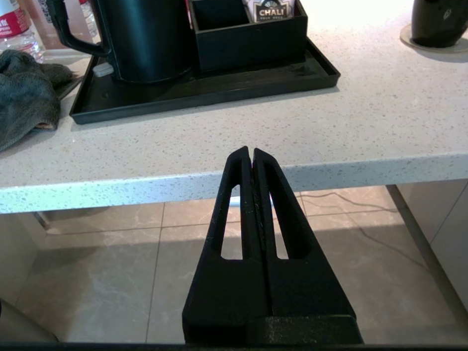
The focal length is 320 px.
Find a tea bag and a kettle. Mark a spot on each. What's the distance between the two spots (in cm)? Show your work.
Tea bag: pixel (279, 9), depth ~ 47.7 cm
Kettle: pixel (146, 46), depth ~ 44.4 cm
Difference across the image ~ 20.2 cm
Depth difference = 47.7 - 44.4 = 3.3 cm
Total distance = sqrt(difference across the image**2 + depth difference**2) = sqrt(20.2**2 + 3.3**2) = 20.5 cm
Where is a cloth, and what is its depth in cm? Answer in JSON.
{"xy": [16, 90], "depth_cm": 44.3}
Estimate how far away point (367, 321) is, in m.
1.02
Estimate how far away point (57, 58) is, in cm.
57.6
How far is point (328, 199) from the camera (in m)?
1.36
